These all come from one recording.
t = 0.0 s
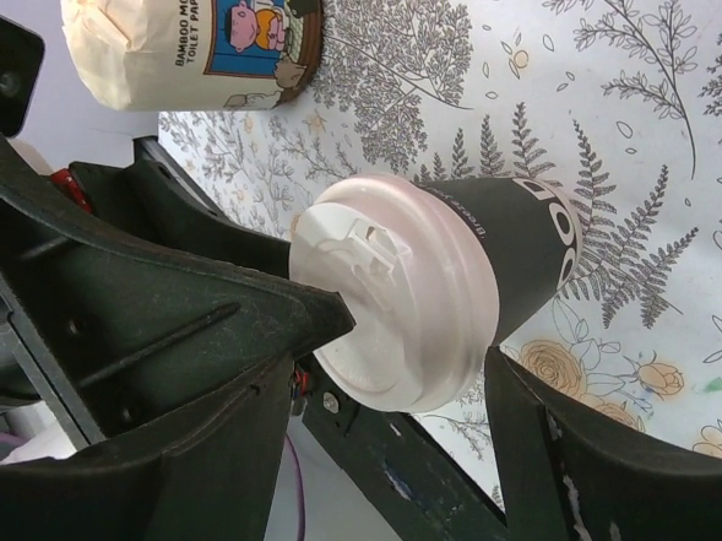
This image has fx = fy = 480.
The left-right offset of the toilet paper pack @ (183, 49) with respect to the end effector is 107 millimeters to the left.
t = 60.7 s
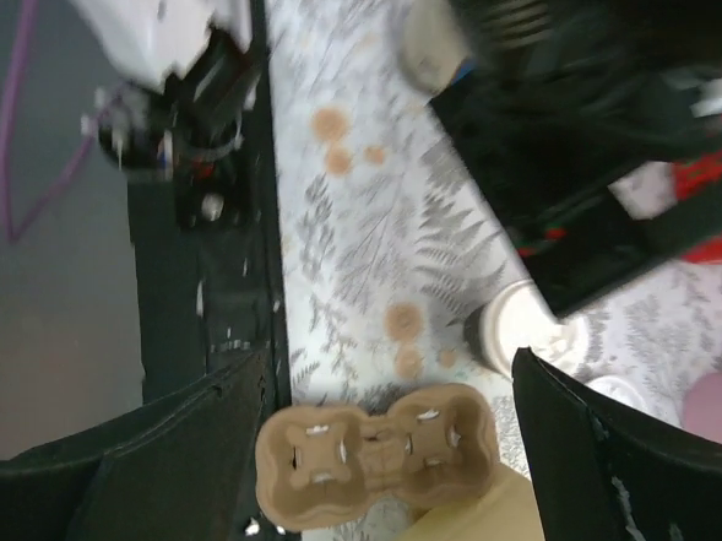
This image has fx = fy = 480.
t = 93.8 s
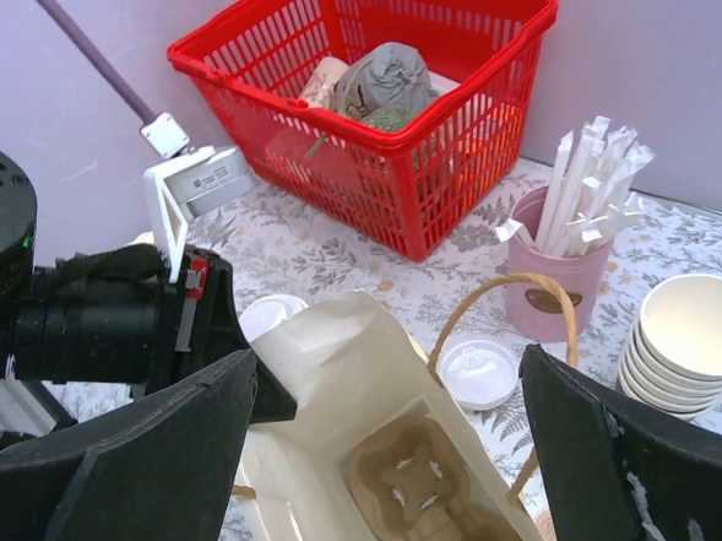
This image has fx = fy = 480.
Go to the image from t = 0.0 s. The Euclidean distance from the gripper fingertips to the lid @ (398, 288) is 23 millimeters.
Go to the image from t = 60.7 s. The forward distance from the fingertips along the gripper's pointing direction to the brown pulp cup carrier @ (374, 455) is 86 millimeters.
